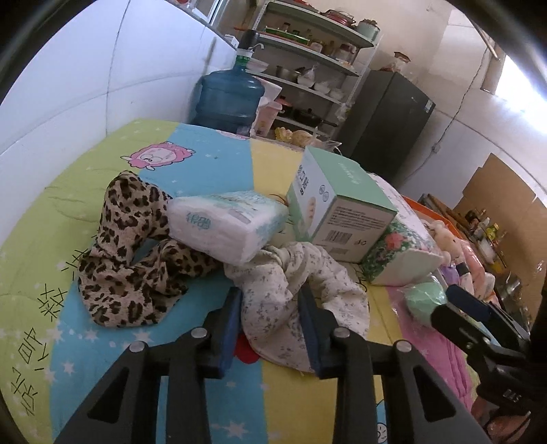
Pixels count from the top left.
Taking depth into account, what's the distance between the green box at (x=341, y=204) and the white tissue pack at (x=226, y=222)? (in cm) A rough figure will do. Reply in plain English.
Between the green box at (x=341, y=204) and the white tissue pack at (x=226, y=222), the distance is 8 cm.

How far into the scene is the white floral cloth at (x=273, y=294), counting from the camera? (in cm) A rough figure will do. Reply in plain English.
In camera coordinates, the white floral cloth at (x=273, y=294) has a depth of 11 cm.

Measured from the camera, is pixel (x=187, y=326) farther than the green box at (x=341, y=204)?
No.

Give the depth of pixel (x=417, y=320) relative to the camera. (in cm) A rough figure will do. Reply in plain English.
By my estimate, pixel (x=417, y=320) is 16 cm from the camera.

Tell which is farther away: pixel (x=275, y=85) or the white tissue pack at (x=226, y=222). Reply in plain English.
Looking at pixel (x=275, y=85) and the white tissue pack at (x=226, y=222), the one further back is pixel (x=275, y=85).

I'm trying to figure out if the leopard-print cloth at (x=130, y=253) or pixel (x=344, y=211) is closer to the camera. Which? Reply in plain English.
Weighing the leopard-print cloth at (x=130, y=253) against pixel (x=344, y=211) for camera distance, the nearer is the leopard-print cloth at (x=130, y=253).

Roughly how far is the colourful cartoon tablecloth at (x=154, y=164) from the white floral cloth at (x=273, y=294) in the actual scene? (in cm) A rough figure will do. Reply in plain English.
The estimated distance from the white floral cloth at (x=273, y=294) to the colourful cartoon tablecloth at (x=154, y=164) is 20 cm.

